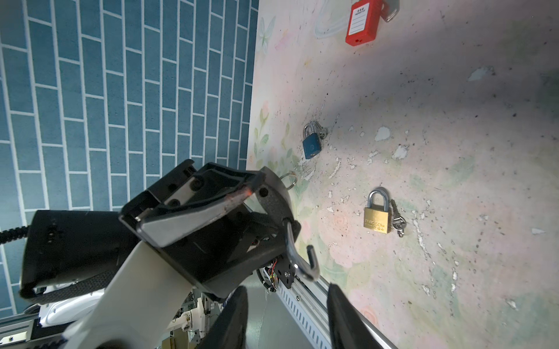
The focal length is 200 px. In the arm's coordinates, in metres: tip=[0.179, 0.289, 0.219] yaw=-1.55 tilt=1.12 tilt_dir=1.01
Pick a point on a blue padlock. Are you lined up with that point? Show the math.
Blue padlock: at (311, 144)
Where the gripper would land if it went straight down: (457, 240)
Error right in the image ≈ -0.203 m
Error up in the image ≈ 0.129 m
Image right, in the arm's axes = (cos(yaw), sin(yaw)) = (cos(-1.55), sin(-1.55)) = (0.021, -1.000)
Image up, in the arm's axes = (-sin(yaw), cos(yaw)) = (1.000, 0.021)
Move = error right · image right + error up · image up = -0.203 · (0.021, -1.000) + 0.129 · (1.000, 0.021) = (0.125, 0.206) m
Goal = tip + move = (0.179, 0.289) + (0.125, 0.206) = (0.304, 0.495) m
Length of the move = √(0.125² + 0.206²) = 0.241 m
Lined up (within 0.02 m)? 0.241 ≥ 0.02, so no
